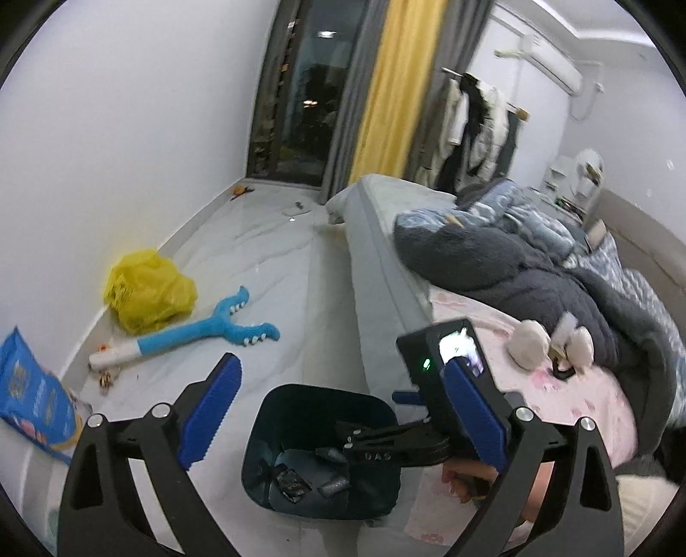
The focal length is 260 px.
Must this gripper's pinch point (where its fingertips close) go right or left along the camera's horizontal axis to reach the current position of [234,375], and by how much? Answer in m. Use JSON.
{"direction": "left", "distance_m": 0.048}

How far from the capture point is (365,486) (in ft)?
1.41

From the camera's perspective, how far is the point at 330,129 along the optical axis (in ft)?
6.77

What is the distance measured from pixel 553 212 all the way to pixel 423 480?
2.52 m

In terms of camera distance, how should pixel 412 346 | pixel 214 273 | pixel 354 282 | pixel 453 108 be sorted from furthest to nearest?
pixel 453 108, pixel 214 273, pixel 354 282, pixel 412 346

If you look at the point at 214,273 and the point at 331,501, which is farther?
the point at 214,273

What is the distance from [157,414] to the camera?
0.07 m

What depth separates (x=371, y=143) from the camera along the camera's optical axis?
1793 mm

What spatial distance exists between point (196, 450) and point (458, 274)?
0.43 metres

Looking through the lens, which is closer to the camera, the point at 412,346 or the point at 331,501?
the point at 412,346

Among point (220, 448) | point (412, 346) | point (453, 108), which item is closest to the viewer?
point (412, 346)

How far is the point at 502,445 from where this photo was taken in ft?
0.20

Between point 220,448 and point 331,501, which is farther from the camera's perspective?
point 220,448

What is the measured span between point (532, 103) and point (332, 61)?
1.96 m

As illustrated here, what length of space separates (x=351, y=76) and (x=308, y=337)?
1.78 meters

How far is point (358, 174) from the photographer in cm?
192.3

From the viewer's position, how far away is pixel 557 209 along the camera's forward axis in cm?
170.3

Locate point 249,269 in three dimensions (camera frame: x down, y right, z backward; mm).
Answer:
(-68, -412, -1142)

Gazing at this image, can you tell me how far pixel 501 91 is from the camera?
4.783 ft

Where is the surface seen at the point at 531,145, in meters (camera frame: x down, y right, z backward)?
(-1.375, 1.889, -1.837)

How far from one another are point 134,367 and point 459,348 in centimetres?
85.7

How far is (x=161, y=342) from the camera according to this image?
649 millimetres

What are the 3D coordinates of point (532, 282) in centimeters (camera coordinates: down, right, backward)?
(-0.3, 35.2, -39.3)

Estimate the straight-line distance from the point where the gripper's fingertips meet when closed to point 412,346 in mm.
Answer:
69

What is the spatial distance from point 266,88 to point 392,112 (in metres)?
1.11

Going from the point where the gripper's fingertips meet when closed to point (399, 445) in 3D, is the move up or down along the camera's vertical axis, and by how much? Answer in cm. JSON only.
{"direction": "down", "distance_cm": 8.3}

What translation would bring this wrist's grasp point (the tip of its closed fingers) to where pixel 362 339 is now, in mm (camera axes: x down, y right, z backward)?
(103, 52, -516)
